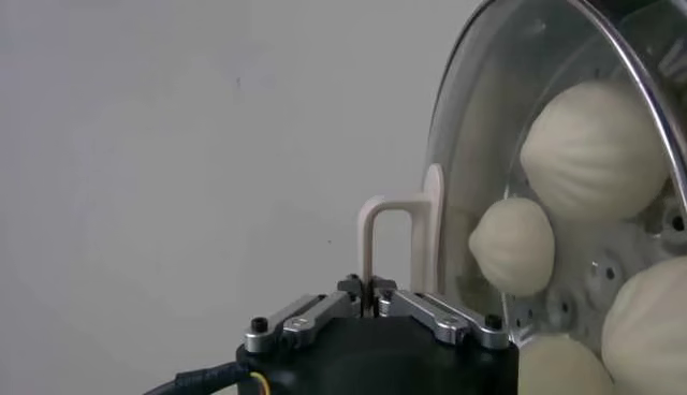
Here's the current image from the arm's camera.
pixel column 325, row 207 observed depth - 52 centimetres
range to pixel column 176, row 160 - 52 centimetres
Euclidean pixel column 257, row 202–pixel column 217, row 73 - 19 centimetres
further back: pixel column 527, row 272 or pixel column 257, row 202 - pixel column 257, row 202
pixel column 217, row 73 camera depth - 49 centimetres
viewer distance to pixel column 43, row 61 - 51 centimetres
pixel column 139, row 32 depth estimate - 49 centimetres
